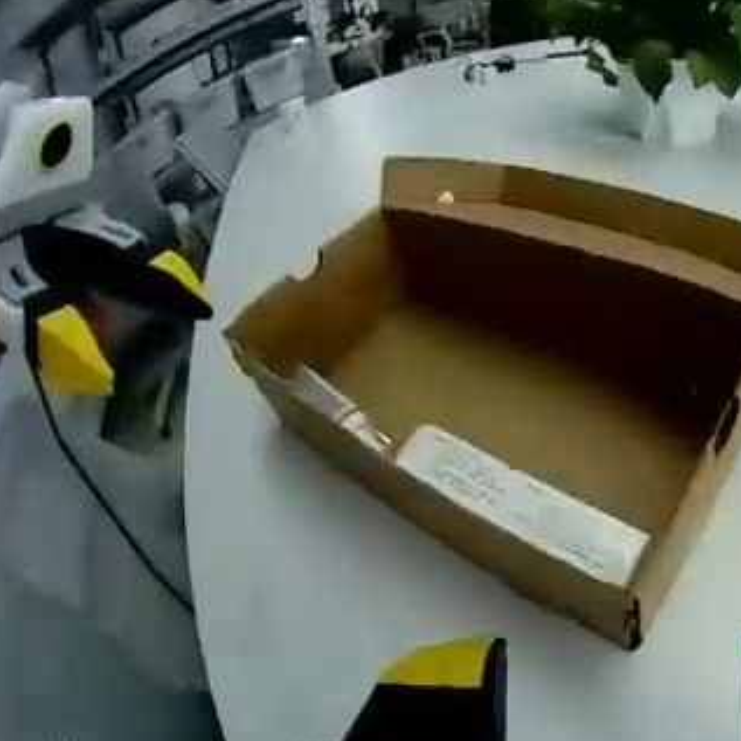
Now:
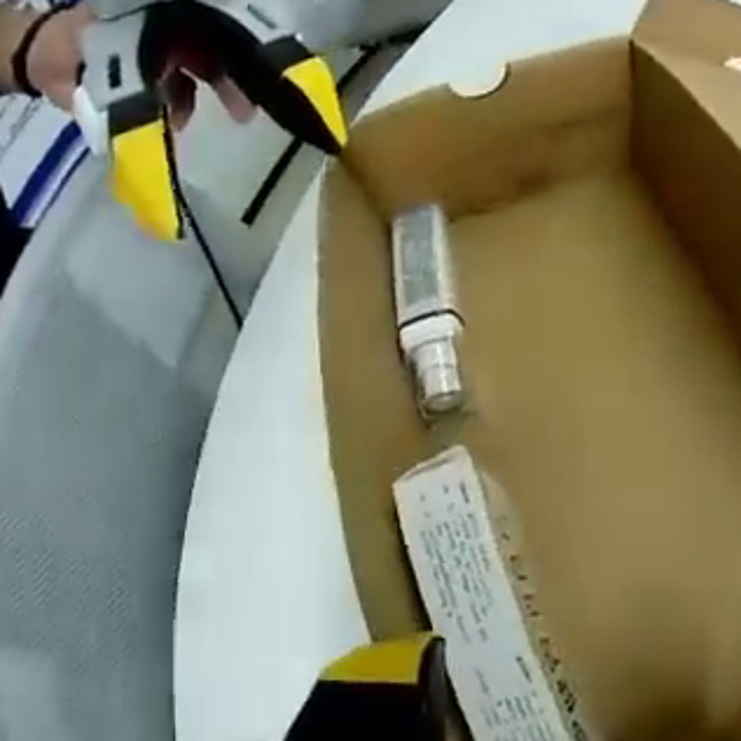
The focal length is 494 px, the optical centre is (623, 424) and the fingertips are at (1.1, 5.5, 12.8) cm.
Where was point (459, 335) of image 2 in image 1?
[373, 420]
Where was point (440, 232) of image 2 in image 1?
[320, 379]
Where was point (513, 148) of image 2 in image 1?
[341, 308]
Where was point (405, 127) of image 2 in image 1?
[268, 314]
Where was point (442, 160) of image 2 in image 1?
[302, 330]
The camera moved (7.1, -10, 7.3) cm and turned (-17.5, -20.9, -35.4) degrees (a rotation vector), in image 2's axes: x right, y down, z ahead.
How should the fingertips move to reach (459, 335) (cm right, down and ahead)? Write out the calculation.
Match in image 1: (373, 420)
Lens distortion: too large to triangulate
Depth: about 20.5 cm
Right of the camera: about -7.2 cm
Down from the camera: about -3.9 cm
Offset = (right, down, depth) - fingertips = (-7.2, -3.9, 20.5) - (1.1, 5.5, 12.8) = (-8.3, -9.4, 7.7) cm
Between the fingers? no
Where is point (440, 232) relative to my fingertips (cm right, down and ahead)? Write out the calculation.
Match in image 1: (320, 379)
Lens distortion: too large to triangulate
Depth: about 21.5 cm
Right of the camera: about -8.9 cm
Down from the camera: about -9.3 cm
Offset = (right, down, depth) - fingertips = (-8.9, -9.3, 21.5) - (1.1, 5.5, 12.8) = (-10.0, -14.8, 8.7) cm
Between the fingers? no
